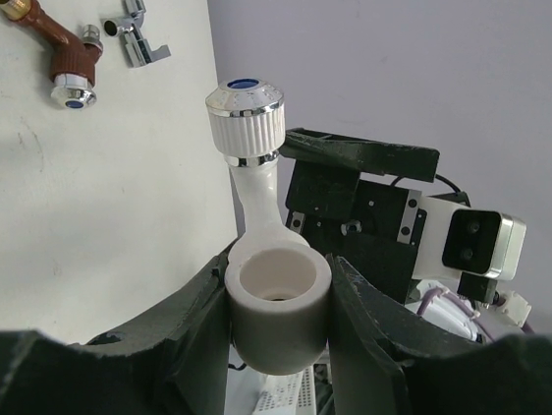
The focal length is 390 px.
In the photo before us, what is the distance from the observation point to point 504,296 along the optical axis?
25.5cm

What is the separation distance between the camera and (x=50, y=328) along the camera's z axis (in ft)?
1.128

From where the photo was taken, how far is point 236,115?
108 mm

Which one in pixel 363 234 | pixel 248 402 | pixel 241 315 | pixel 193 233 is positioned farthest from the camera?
pixel 248 402

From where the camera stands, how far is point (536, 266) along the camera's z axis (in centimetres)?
78.2

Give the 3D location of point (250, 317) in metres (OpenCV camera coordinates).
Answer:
(-0.007, 0.032, 0.112)

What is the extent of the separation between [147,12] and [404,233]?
0.477 m

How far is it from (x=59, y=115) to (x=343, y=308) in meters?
0.372

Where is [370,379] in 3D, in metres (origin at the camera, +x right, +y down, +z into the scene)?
(0.017, 0.031, 0.068)

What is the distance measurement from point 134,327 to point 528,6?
0.866 metres

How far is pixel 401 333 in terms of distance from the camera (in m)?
0.072

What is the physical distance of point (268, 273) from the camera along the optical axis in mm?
130

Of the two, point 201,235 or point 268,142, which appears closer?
point 268,142

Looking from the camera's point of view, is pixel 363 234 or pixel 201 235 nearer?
pixel 363 234

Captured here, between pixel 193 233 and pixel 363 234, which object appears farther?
pixel 193 233

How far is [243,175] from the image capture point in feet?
0.408

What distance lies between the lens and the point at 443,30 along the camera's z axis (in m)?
0.724

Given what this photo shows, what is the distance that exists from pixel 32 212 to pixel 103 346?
1.156 feet

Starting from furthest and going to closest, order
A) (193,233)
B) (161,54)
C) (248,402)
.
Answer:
(248,402) → (193,233) → (161,54)

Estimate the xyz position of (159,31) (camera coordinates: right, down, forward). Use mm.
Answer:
(-170, -256, 571)

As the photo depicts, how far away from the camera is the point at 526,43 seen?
697mm

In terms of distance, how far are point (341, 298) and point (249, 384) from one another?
853 mm

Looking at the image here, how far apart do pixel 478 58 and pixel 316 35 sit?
313mm
